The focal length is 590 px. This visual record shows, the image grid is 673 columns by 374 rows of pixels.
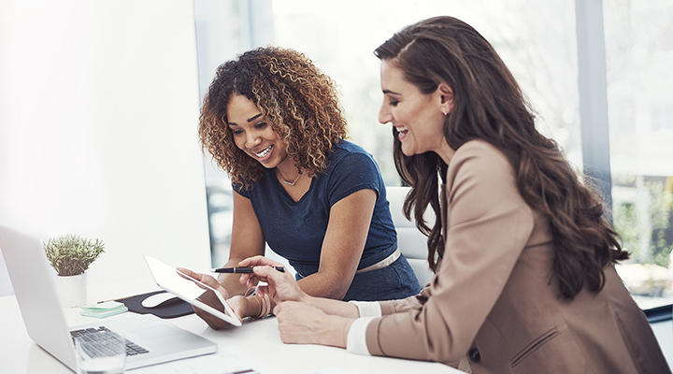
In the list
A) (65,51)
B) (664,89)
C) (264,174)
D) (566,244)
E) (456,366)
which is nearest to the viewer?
(566,244)

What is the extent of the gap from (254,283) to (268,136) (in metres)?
0.47

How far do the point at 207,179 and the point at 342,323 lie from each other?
3013 millimetres

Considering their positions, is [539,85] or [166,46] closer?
[539,85]

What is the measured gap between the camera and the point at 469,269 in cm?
96

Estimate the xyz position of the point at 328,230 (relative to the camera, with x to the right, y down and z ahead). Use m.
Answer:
(-0.02, 0.12, 1.64)

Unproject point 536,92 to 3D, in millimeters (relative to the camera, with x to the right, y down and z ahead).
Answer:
(942, -448, 2807)

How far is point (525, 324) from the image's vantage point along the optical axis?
3.42 ft

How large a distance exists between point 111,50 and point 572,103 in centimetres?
250

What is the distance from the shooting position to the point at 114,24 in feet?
11.2

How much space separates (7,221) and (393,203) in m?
2.21

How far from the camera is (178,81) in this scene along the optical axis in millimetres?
3701

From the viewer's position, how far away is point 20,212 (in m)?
3.10

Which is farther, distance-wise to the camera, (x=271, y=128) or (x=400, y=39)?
(x=271, y=128)

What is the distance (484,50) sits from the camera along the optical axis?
3.72 ft

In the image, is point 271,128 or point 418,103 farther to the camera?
point 271,128

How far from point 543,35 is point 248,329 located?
83.5 inches

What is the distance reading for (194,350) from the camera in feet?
3.58

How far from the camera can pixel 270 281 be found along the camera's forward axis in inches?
54.1

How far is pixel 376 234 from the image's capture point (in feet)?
5.86

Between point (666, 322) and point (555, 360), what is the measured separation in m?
2.11

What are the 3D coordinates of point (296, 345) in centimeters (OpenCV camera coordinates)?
(-7, 30, 112)

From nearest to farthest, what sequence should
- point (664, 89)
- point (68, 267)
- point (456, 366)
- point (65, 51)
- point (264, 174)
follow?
point (456, 366) → point (68, 267) → point (264, 174) → point (664, 89) → point (65, 51)
